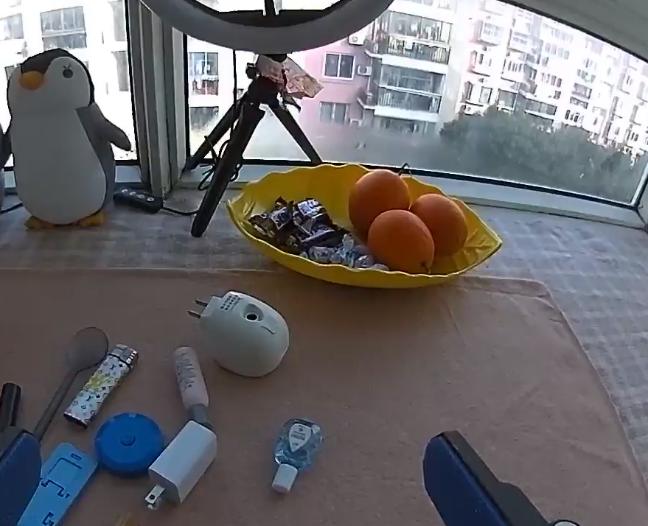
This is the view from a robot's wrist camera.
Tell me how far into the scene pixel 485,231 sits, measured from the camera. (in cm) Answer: Looks like 51.7 cm.
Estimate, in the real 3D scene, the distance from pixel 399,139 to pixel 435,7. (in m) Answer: Roughly 0.199 m.
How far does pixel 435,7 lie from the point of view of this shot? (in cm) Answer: I'd say 52.4 cm.
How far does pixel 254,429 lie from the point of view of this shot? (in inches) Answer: Around 12.6 in.
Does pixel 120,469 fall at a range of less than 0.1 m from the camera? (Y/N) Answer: N.
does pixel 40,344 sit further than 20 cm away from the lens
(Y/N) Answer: Y.
